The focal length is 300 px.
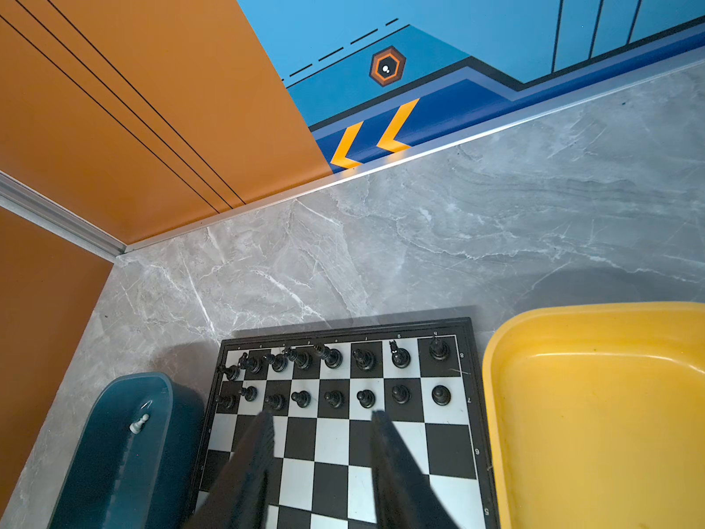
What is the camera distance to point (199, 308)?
18.80 inches

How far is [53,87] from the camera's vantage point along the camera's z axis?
0.383 m

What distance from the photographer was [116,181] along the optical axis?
53.5 centimetres

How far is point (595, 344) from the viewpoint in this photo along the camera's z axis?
0.864 ft

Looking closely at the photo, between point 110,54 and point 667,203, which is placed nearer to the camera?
point 667,203

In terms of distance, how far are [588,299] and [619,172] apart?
0.139m

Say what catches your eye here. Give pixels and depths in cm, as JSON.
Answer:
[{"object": "teal tray", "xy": [113, 457], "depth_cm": 38.5}]

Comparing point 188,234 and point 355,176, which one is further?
point 188,234

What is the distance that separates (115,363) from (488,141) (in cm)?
69.1

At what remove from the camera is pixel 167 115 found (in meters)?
0.429

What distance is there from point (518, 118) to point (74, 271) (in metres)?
0.900

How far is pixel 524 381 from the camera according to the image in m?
0.275

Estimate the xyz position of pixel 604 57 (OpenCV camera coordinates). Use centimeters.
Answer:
(30.3, -23.6, 39.0)

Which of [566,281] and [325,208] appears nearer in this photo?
[566,281]

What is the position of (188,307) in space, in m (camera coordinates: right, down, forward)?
(-0.288, 0.070, 0.491)

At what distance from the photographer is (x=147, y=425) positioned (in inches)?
15.99

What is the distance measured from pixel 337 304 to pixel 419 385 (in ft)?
0.457

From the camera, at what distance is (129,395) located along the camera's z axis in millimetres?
403
